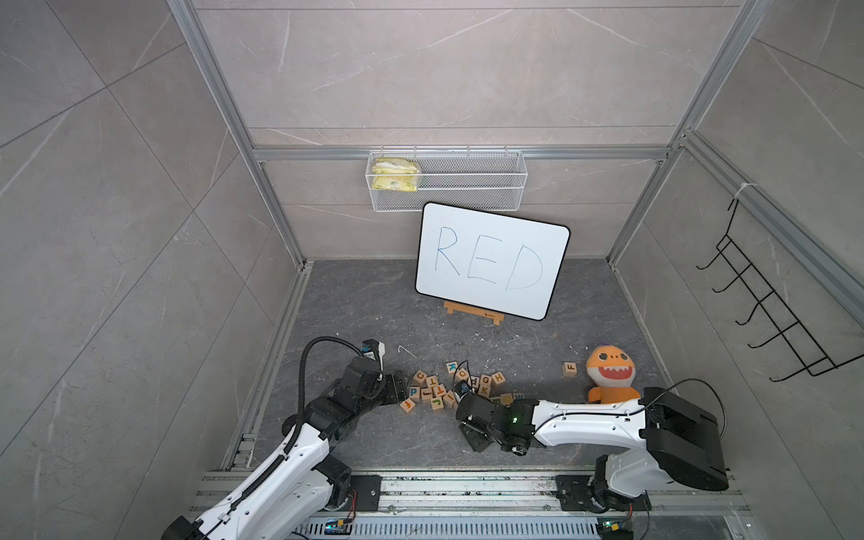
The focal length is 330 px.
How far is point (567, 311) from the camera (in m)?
1.091
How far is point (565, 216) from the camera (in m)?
1.124
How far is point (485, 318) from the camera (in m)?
1.047
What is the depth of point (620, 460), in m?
0.610
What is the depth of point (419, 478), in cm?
78.5
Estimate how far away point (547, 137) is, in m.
0.921
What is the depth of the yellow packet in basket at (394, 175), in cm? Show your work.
Endpoints: (372, 175), (417, 175)
True size ~ 12.3 cm
Apparent size = 417 - 372 = 45 px
Depth = focal length * true size / apparent size = 330 * 12.3 / 45 = 90.2 cm
